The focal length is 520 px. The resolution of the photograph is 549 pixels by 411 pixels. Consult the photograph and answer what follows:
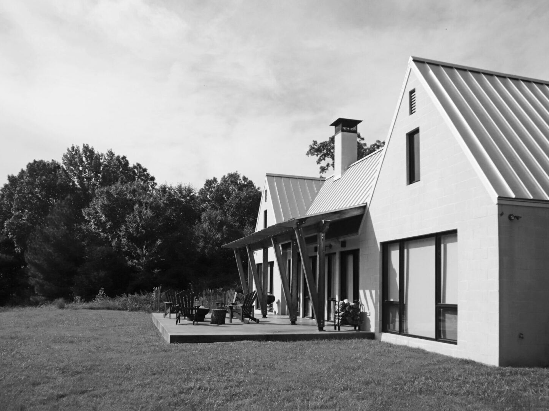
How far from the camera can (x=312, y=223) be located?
13525mm

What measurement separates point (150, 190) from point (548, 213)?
35.3 meters

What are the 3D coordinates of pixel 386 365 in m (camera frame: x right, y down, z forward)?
(1.80, 2.59, 8.39)

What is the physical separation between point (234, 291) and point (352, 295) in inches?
174

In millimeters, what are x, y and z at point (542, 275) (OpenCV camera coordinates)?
(4355, 1144, 8461)

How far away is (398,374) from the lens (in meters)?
7.65

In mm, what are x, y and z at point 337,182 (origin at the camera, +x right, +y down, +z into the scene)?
(2519, -921, 20770)

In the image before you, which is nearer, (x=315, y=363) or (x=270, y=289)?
(x=315, y=363)

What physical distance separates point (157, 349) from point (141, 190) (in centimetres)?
2861

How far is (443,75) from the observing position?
11742 millimetres

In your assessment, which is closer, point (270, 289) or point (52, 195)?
point (270, 289)

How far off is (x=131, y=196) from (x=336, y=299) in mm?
24693

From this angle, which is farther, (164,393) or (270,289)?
(270,289)

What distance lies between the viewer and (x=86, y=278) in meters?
32.4

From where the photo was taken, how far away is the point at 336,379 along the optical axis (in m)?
7.40

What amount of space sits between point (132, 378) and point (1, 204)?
43.8 meters

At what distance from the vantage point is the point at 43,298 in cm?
3294

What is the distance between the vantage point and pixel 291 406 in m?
6.20

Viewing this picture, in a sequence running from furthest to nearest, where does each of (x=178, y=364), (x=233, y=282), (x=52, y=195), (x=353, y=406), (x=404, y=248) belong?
(x=52, y=195) → (x=233, y=282) → (x=404, y=248) → (x=178, y=364) → (x=353, y=406)

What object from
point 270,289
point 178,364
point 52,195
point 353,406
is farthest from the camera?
point 52,195

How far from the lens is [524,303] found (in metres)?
8.32

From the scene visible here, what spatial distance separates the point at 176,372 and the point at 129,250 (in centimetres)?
2796

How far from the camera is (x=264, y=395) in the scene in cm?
661
